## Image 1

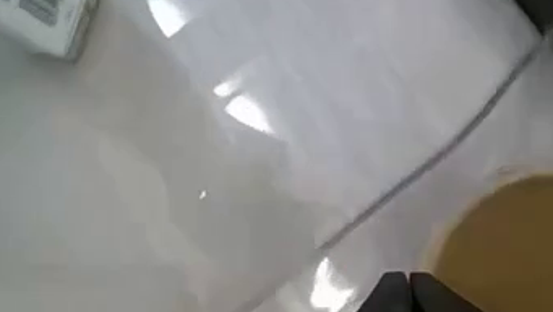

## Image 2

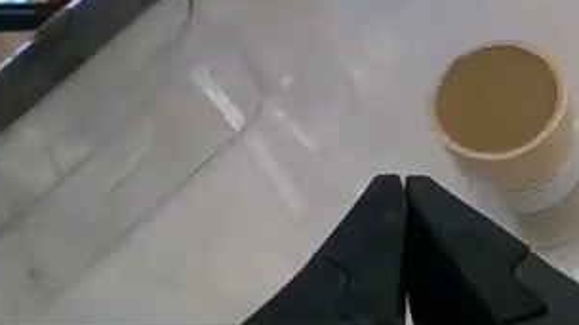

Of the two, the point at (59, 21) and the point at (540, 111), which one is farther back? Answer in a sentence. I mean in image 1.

Given the point at (59, 21) and the point at (540, 111), the farther one from the lens is the point at (59, 21).

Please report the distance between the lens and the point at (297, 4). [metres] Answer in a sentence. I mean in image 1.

The point at (297, 4) lies at roughly 0.271 metres from the camera.

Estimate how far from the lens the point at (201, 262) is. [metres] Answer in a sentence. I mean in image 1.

Along the camera's viewing axis, the point at (201, 262) is 0.258 metres out.

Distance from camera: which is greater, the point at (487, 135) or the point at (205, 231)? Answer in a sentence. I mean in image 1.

Of the point at (487, 135) and the point at (205, 231), the one sitting further away is the point at (205, 231).

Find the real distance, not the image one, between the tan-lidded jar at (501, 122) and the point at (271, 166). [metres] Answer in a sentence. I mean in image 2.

The actual distance between the tan-lidded jar at (501, 122) and the point at (271, 166) is close to 0.212 metres.

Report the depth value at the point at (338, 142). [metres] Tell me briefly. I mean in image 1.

The point at (338, 142) sits 0.248 metres from the camera.

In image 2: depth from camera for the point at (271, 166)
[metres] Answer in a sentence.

The point at (271, 166) lies at roughly 0.441 metres from the camera.

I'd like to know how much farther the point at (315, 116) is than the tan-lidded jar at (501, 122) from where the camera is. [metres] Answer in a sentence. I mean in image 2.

The depth gap between the tan-lidded jar at (501, 122) and the farther point at (315, 116) is 0.186 metres.

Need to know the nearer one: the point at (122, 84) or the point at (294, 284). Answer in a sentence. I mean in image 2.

Between the point at (122, 84) and the point at (294, 284), the one closer to the camera is the point at (294, 284).

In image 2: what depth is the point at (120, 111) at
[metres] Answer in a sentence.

The point at (120, 111) has a depth from the camera of 0.552 metres.

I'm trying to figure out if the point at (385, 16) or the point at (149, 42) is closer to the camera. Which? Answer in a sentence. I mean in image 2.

Of the point at (385, 16) and the point at (149, 42), nearest the camera position is the point at (385, 16).

